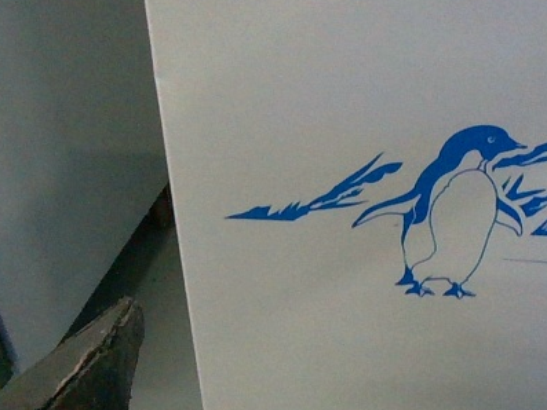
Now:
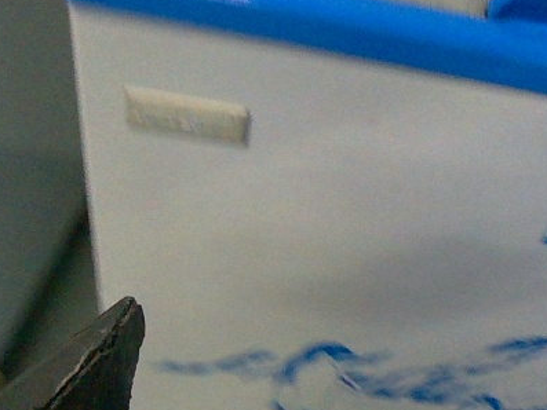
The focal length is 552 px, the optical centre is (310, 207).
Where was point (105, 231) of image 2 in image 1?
[205, 349]
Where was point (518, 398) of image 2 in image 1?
out of view
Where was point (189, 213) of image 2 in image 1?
[279, 326]
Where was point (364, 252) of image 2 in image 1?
[453, 348]
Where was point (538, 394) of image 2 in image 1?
out of view
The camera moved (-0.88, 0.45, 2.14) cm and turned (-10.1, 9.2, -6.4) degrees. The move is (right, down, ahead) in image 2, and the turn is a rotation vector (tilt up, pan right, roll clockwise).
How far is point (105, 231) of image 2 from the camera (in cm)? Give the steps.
In image 1: (205, 349)
Lens distortion: small
Corrected for the turn = (205, 349) rotated by (10.1, -9.2, 6.4) degrees = (103, 235)
Disparity in y = 235 − 231 = 4 px, too small to triangulate
Depth by eye ≈ 38.5 cm
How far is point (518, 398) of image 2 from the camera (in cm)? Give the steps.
In image 1: out of view, so can't triangulate
Depth by eye ≈ 50.6 cm
